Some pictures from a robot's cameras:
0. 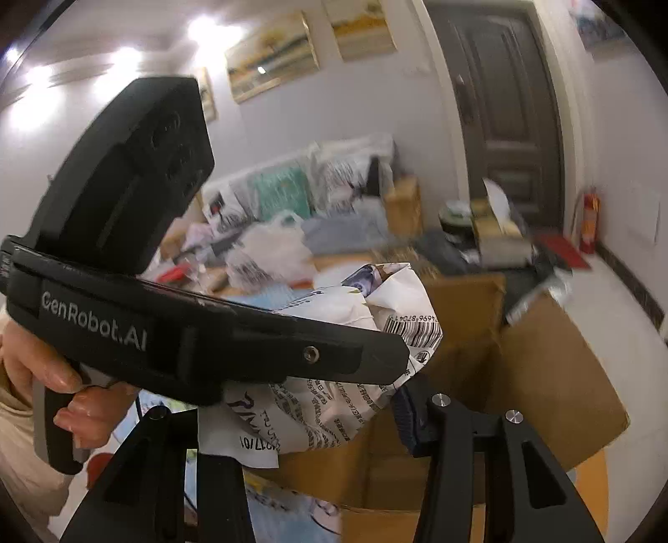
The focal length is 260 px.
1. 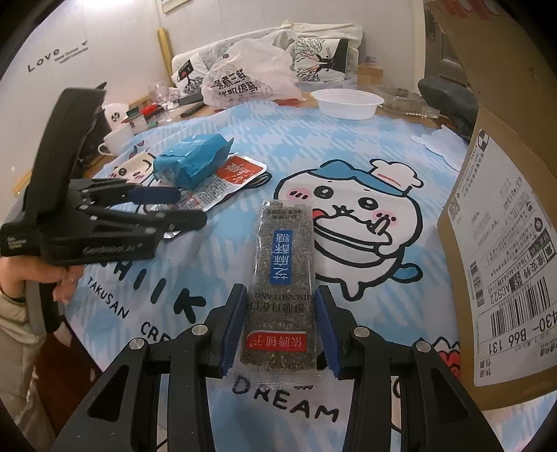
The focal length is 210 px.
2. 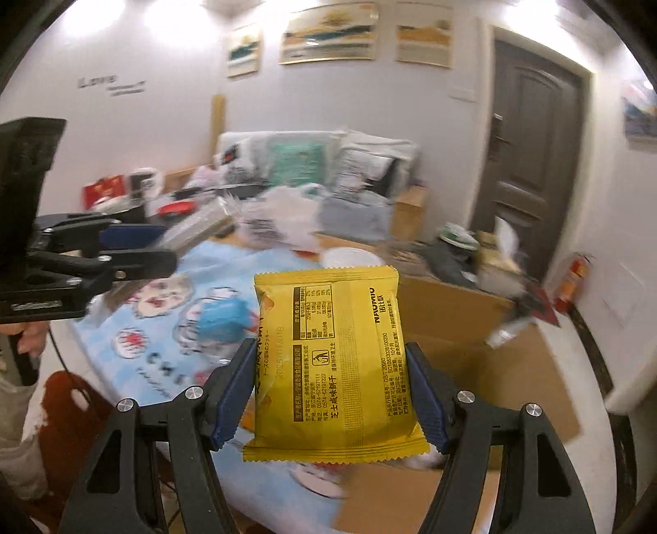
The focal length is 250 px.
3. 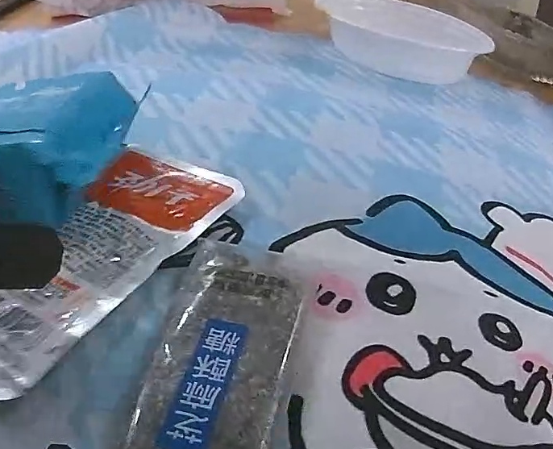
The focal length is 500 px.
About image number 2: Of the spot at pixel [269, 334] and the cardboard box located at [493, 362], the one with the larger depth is the cardboard box located at [493, 362].
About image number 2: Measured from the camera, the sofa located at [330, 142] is 1632 mm away.
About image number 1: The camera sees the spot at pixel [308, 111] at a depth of 370 mm.
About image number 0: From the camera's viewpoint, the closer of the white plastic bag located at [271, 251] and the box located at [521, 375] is the box.
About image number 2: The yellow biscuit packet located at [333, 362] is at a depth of 100 mm.
